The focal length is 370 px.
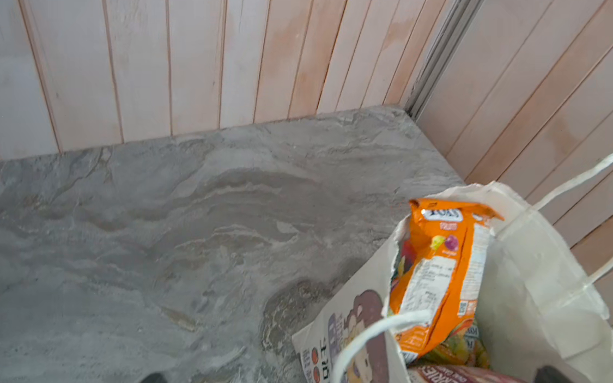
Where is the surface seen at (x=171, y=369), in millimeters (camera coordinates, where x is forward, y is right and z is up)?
(420, -140, -178)

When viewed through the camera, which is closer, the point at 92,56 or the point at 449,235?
the point at 449,235

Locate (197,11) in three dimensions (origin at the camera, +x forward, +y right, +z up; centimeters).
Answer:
(49.8, -14.0, 22.2)

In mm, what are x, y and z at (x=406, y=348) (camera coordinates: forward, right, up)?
(289, 81, -118)

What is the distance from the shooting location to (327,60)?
0.656 metres

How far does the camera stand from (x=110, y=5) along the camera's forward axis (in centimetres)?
45.0

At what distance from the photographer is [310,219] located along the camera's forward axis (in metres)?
0.580

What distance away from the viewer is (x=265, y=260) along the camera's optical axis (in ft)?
1.712

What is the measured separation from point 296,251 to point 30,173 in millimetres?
356

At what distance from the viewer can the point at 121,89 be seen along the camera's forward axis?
1.736ft

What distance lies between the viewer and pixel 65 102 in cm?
50.7

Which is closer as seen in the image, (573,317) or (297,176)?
(573,317)

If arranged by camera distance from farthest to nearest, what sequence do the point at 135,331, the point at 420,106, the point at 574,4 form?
1. the point at 420,106
2. the point at 574,4
3. the point at 135,331

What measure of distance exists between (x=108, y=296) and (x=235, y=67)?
1.114 feet

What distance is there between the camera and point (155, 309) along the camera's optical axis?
0.453 meters

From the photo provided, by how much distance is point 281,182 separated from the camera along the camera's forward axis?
2.004 feet

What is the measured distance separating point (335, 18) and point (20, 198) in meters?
0.495

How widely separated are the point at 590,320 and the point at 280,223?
0.396 m

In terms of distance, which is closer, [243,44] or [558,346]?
[558,346]

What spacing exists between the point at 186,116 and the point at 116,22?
166 millimetres

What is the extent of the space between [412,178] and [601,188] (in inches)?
12.86

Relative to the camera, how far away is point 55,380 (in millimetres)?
396

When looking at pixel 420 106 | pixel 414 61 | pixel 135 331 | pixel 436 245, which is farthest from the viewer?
pixel 420 106
